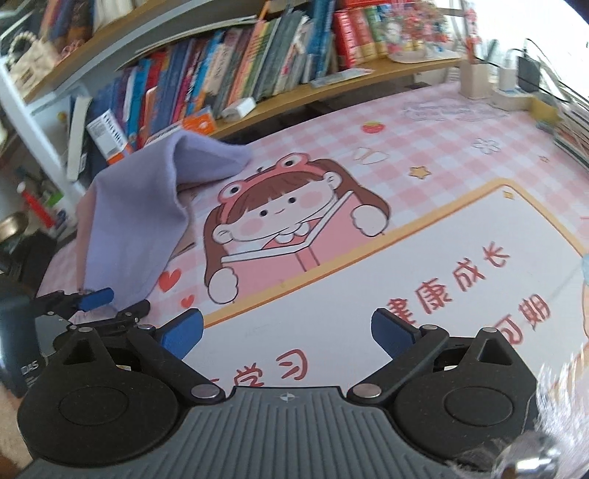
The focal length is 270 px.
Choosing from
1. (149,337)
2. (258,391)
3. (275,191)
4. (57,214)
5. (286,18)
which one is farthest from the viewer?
(57,214)

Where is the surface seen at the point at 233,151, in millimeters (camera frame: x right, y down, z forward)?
(-75, -138, 385)

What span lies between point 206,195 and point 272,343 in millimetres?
262

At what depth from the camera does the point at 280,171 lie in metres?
0.371

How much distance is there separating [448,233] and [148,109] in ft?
1.791

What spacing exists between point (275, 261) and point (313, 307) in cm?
6.6

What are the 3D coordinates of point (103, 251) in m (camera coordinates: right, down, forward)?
(-0.260, 0.008, 0.334)

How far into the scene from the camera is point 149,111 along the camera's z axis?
0.453 meters

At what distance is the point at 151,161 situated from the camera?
1.002 ft

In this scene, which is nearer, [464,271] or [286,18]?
[464,271]

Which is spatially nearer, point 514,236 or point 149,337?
point 149,337

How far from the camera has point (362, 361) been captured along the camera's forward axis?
177mm

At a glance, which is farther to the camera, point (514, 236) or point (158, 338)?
point (514, 236)

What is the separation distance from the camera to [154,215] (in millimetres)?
336

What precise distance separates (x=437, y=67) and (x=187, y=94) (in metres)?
0.531

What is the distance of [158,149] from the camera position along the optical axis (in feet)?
0.994

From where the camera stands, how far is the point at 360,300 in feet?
0.690

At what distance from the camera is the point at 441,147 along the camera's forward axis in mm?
302

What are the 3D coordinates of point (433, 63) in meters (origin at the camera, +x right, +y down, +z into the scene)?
(0.325, -0.396, 0.434)

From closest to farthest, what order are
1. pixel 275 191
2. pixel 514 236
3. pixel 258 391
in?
pixel 258 391, pixel 514 236, pixel 275 191

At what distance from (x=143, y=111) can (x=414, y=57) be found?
0.591 meters

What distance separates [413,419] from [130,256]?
36.8 centimetres

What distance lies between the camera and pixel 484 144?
11.06 inches
